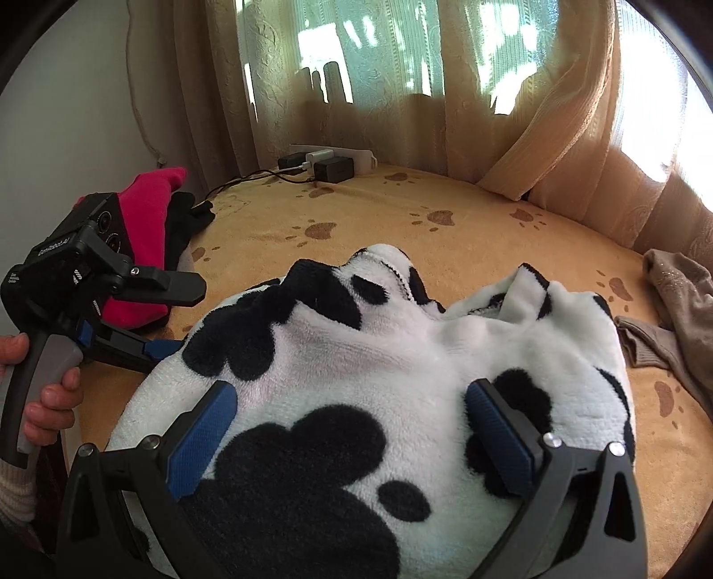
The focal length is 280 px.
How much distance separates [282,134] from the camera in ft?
1.949

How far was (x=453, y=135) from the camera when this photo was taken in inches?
14.55

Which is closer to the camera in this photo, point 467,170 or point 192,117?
point 467,170

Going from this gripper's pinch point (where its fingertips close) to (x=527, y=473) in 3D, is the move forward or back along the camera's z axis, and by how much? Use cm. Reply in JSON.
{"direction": "back", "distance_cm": 7.0}

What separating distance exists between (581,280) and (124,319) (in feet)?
1.553

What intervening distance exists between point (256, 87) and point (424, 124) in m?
0.426

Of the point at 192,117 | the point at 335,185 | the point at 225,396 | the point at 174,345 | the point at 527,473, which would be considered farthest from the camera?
the point at 192,117

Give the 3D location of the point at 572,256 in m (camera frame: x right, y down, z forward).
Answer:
(0.281, -0.059, 0.259)

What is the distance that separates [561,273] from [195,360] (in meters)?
0.341

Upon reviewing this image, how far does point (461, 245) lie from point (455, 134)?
232mm

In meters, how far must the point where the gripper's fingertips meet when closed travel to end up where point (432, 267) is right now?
0.175

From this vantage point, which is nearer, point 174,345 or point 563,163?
point 174,345

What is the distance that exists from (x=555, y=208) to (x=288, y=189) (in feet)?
1.543

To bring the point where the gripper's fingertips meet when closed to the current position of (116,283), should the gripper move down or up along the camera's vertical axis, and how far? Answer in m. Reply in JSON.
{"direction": "up", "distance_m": 0.047}

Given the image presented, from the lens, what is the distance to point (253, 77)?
469 millimetres

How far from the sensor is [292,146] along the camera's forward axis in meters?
0.570

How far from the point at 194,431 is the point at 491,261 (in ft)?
0.960

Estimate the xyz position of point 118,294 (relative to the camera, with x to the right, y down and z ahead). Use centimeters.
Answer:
(-12.3, -0.5, 10.6)

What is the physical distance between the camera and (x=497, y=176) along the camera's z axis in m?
0.347

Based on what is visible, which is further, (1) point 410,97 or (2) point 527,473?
(1) point 410,97

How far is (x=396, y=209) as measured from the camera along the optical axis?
364 mm

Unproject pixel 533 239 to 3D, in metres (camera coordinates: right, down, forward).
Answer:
(0.234, -0.082, 0.289)

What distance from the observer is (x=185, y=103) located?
635 mm

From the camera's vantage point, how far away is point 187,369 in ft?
0.370

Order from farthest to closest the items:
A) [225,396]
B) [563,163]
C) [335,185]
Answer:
[335,185] > [563,163] > [225,396]

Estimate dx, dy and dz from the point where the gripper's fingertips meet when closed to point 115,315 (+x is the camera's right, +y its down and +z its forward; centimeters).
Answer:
(-21.7, -2.5, 5.3)

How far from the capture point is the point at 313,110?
557 mm
